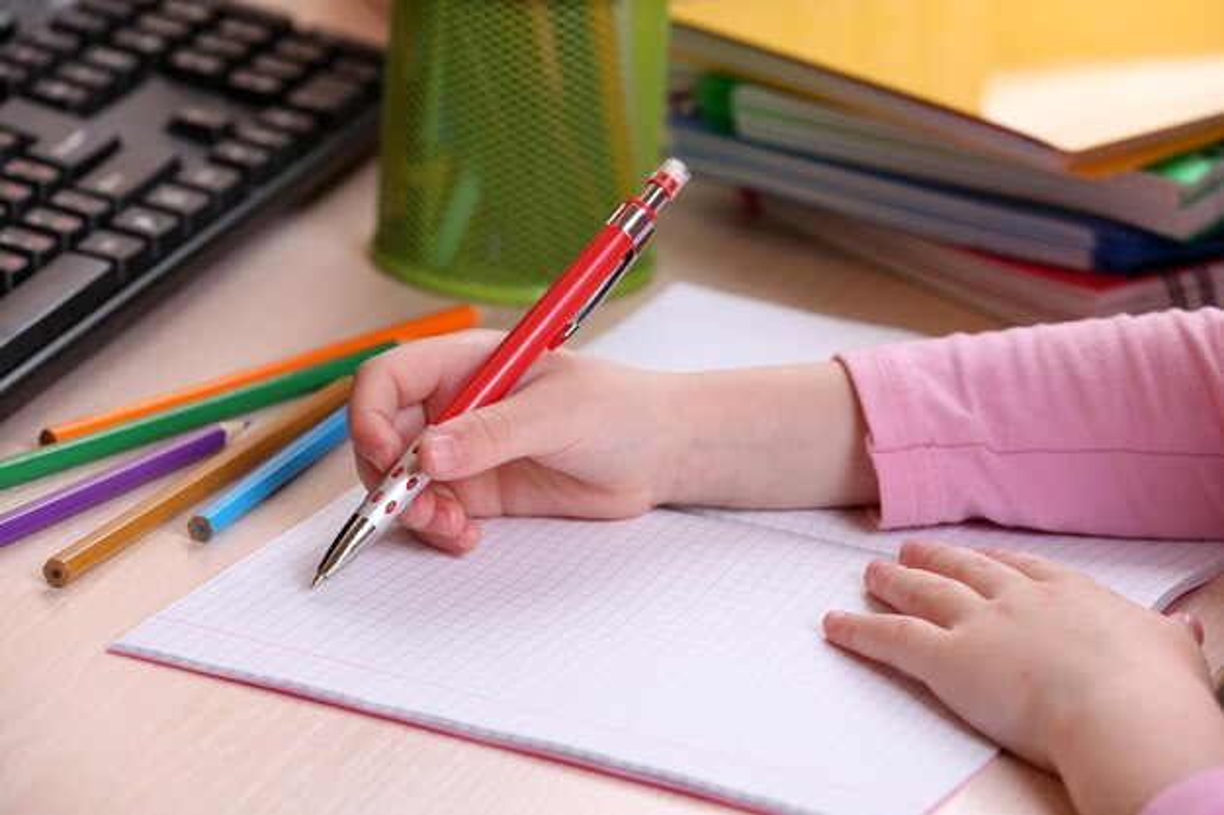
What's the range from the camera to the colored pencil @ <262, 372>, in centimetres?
approx. 85.5 centimetres
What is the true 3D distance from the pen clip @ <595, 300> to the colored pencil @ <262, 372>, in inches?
approx. 4.8 inches
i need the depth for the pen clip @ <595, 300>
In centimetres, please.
approx. 78.7 centimetres
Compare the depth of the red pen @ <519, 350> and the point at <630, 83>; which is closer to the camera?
the red pen @ <519, 350>
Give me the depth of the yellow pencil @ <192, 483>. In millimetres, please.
approx. 789 millimetres
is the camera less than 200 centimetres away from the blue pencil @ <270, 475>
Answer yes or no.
yes
